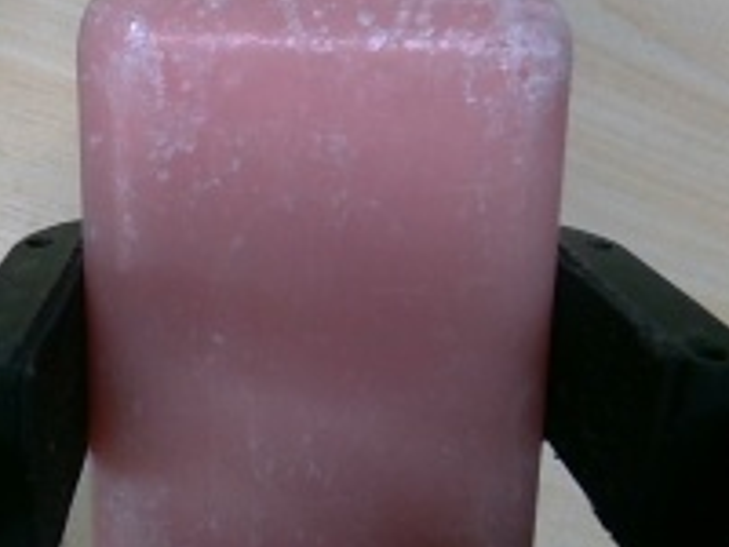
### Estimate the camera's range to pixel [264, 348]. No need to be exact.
8 cm

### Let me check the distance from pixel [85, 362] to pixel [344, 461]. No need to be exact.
3 cm

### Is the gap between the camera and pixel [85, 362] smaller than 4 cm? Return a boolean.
False

